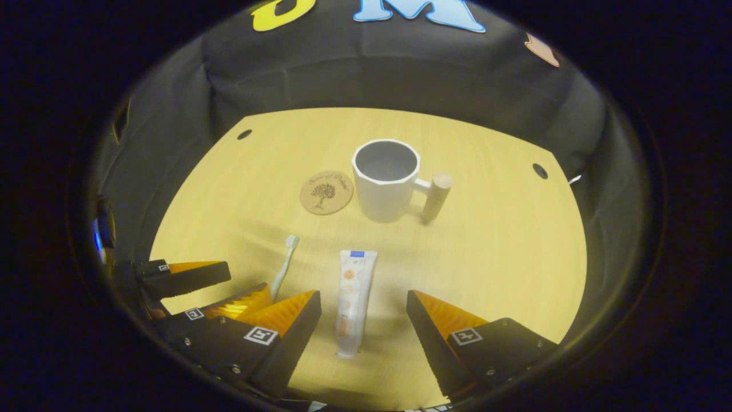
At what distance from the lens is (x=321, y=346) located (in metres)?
0.181

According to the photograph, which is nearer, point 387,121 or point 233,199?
point 233,199

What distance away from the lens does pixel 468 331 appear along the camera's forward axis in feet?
0.223

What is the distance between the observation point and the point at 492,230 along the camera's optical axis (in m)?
0.239

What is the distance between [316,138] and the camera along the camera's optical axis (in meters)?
0.373

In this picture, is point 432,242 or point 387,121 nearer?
point 432,242

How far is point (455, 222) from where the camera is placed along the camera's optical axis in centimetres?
25.1

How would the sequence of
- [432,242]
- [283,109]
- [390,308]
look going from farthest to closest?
1. [283,109]
2. [432,242]
3. [390,308]

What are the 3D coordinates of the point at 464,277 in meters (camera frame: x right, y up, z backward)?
(0.136, -0.079, -0.210)

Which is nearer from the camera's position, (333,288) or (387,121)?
(333,288)

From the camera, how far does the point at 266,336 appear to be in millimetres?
65

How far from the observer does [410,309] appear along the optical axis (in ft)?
0.472

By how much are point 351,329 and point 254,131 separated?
60.2 cm

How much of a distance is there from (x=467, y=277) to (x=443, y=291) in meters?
0.041

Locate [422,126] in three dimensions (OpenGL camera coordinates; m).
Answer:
(0.153, 0.275, -0.392)

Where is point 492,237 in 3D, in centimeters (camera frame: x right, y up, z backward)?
(19.9, -2.3, -23.4)

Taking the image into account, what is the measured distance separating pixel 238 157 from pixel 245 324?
460 millimetres

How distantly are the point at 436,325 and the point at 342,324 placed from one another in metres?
0.129

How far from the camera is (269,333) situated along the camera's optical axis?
6.8 centimetres

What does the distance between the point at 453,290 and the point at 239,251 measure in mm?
312

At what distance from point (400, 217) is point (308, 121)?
40.2cm

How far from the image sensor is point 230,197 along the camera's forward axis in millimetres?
305

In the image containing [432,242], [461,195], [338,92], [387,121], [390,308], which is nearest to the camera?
[390,308]
